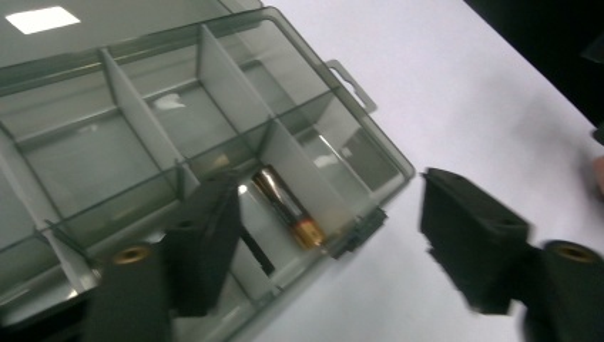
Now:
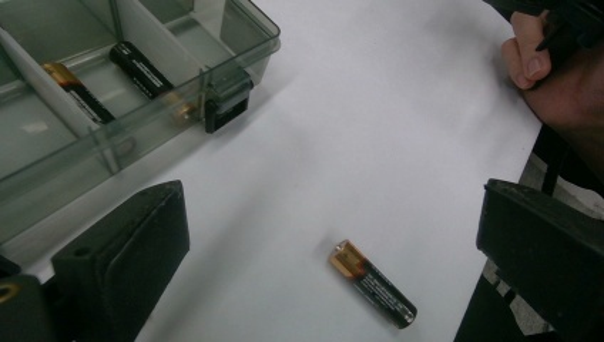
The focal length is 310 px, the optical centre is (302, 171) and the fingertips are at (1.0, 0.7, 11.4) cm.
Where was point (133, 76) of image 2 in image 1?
[273, 201]
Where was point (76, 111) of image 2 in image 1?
[253, 269]
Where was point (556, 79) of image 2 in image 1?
out of view
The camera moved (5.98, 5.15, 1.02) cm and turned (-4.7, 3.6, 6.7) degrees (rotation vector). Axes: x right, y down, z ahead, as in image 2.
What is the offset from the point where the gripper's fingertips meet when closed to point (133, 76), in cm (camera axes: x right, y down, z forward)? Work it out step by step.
Same point in image 1: (273, 201)
Lens distortion: small
Corrected for the turn = (273, 201) rotated by (4.7, -3.6, -6.7) degrees = (256, 180)
Parallax in x = 256 − 133 = 123 px
Pixels from centre = 256 − 302 = -46 px
Depth = (focal length × move right − pixels from centre × move ahead) / parallax = (310 × 5.98 − (-46) × 1.02) / 123 = (1853.8 − (-46.92)) / 123 = 1900.72 / 123 = 15.5 cm
Right of the camera = (x − centre x) × depth / focal length = (133 − 302) × 15.5 / 310 = -8.4 cm
Down from the camera = (y − centre y) × depth / focal length = (76 − 171) × 15.5 / 310 = -4.8 cm
Offset = (right, down, depth) − fingertips = (-8.4, -4.8, 15.5) − (1.0, 0.7, 11.4) = (-9.4, -5.5, 4.1) cm
Would the fingertips close on that exact spot? no
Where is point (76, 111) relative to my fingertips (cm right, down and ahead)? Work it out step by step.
Same point in image 1: (253, 269)
Lens distortion: small
Corrected for the turn = (253, 269) rotated by (4.7, -3.6, -6.7) degrees = (244, 249)
Parallax in x = 244 − 76 = 168 px
Pixels from centre = 244 − 302 = -58 px
Depth = (focal length × move right − pixels from centre × move ahead) / parallax = (310 × 5.98 − (-58) × 1.02) / 168 = (1853.8 − (-59.16)) / 168 = 1912.96 / 168 = 11.4 cm
Right of the camera = (x − centre x) × depth / focal length = (76 − 302) × 11.4 / 310 = -8.3 cm
Down from the camera = (y − centre y) × depth / focal length = (111 − 171) × 11.4 / 310 = -2.2 cm
Offset = (right, down, depth) − fingertips = (-8.3, -2.2, 11.4) − (1.0, 0.7, 11.4) = (-9.3, -2.9, 0.0) cm
Would the fingertips close on that exact spot? no
